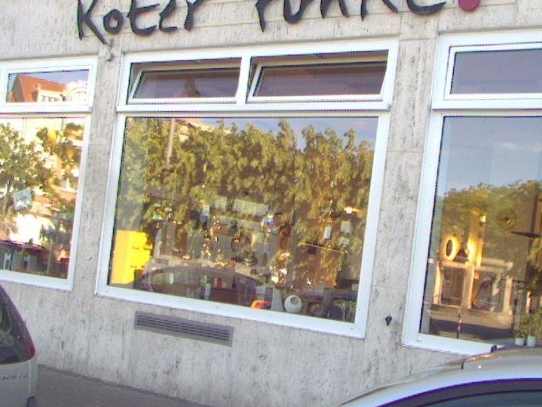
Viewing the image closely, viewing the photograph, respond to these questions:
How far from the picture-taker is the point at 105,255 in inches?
325

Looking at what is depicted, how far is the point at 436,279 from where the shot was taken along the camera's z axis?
6620 mm

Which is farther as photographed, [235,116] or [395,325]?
[235,116]

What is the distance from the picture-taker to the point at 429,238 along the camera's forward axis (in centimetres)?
640

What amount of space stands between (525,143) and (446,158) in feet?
17.1

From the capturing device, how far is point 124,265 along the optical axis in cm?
849

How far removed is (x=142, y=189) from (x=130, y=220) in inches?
15.8

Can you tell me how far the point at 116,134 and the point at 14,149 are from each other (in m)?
4.01

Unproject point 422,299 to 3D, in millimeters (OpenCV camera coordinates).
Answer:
(1304, 794, 6360)

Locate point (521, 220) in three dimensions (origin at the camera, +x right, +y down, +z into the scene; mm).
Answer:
(3782, 260, 11259)

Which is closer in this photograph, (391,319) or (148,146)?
(391,319)

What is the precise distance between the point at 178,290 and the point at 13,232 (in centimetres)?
215

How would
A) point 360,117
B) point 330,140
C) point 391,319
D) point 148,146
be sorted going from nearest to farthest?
point 391,319 < point 360,117 < point 148,146 < point 330,140

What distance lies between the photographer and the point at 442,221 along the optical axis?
6.51m

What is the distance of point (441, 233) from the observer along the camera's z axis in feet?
21.7

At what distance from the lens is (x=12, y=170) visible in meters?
11.6

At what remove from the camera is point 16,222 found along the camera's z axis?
9.70m

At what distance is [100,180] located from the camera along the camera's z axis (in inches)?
329

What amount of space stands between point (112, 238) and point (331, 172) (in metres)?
5.39

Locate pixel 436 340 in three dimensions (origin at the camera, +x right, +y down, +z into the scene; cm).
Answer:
(141, 112, 623)

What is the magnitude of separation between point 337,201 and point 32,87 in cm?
530

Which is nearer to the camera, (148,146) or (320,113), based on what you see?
(320,113)

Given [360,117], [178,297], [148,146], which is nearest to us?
[360,117]
